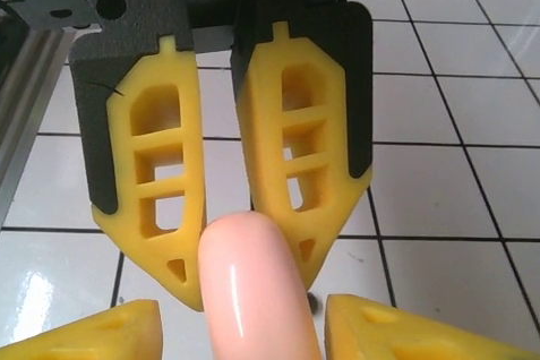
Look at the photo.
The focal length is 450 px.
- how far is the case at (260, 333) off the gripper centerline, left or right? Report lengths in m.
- right: 0.003 m
